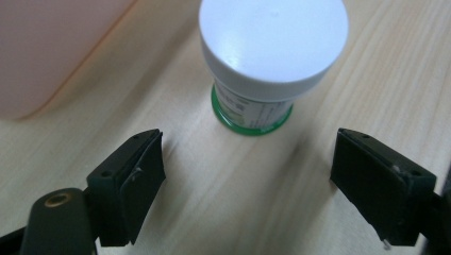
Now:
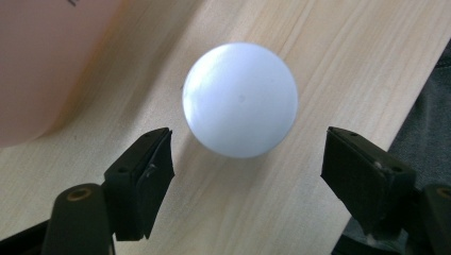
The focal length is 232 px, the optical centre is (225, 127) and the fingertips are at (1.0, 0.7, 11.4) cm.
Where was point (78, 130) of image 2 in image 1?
[74, 113]
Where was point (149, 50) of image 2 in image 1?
[164, 37]
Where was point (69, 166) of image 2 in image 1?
[54, 153]
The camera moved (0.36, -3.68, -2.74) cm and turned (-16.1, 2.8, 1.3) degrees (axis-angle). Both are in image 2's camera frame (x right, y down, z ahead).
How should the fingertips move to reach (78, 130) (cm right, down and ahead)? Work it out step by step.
In image 1: (74, 113)
Lens distortion: small
Corrected for the turn = (74, 113) rotated by (16.1, -2.8, -1.3) degrees = (47, 47)
Parallax in y = 47 - 130 = -83 px
Pixels from centre = 47 - 127 = -80 px
Depth = (focal length * move down - pixels from centre * move ahead) / parallax = (232 * (-3.68) - (-80) * (-2.74)) / (-83) = (-853.76 - 219.2) / (-83) = -1072.96 / (-83) = 12.9 cm
Right of the camera = (x - centre x) * depth / focal length = (78 - 225) * 12.9 / 232 = -8.2 cm
Down from the camera = (y - centre y) * depth / focal length = (130 - 127) * 12.9 / 232 = 0.2 cm
Offset = (right, down, depth) - fingertips = (-8.2, 0.2, 12.9) - (1.0, 0.7, 11.4) = (-9.2, -0.5, 1.5) cm
If I closed now, would that point be between the fingertips? no
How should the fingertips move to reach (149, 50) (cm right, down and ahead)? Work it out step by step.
In image 1: (164, 37)
Lens distortion: small
Corrected for the turn = (164, 37) rotated by (16.1, -2.8, -1.3) degrees = (137, -50)
Parallax in y = -50 - 50 = -100 px
Pixels from centre = -50 - 127 = -177 px
Depth = (focal length * move down - pixels from centre * move ahead) / parallax = (232 * (-3.68) - (-177) * (-2.74)) / (-100) = (-853.76 - 484.98) / (-100) = -1338.74 / (-100) = 13.4 cm
Right of the camera = (x - centre x) * depth / focal length = (149 - 225) * 13.4 / 232 = -4.4 cm
Down from the camera = (y - centre y) * depth / focal length = (50 - 127) * 13.4 / 232 = -4.4 cm
Offset = (right, down, depth) - fingertips = (-4.4, -4.4, 13.4) - (1.0, 0.7, 11.4) = (-5.4, -5.1, 2.0) cm
If I closed now, would that point be between the fingertips? no
